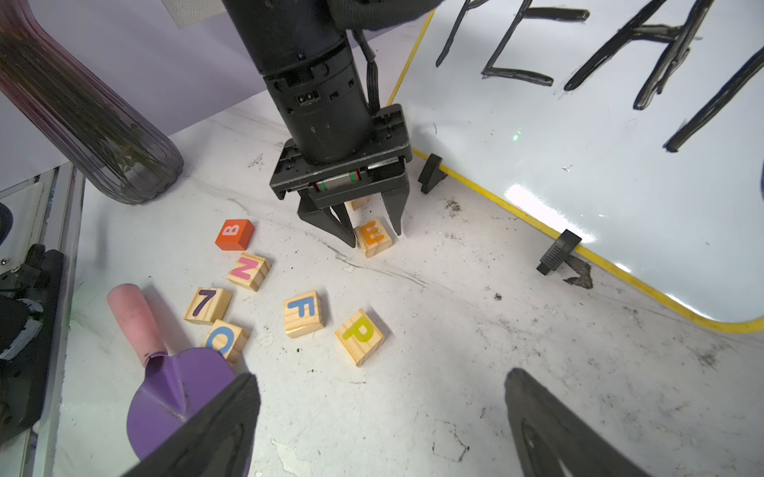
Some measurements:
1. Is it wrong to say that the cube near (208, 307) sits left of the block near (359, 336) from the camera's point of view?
no
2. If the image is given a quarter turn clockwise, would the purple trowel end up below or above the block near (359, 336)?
above
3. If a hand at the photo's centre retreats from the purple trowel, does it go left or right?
right
